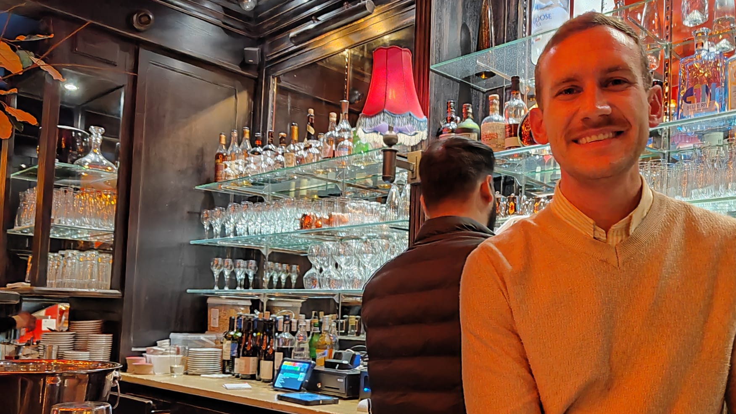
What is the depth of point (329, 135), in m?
3.889
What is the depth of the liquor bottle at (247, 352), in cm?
386.5
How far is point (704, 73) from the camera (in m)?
2.457
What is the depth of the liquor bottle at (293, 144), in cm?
410.2
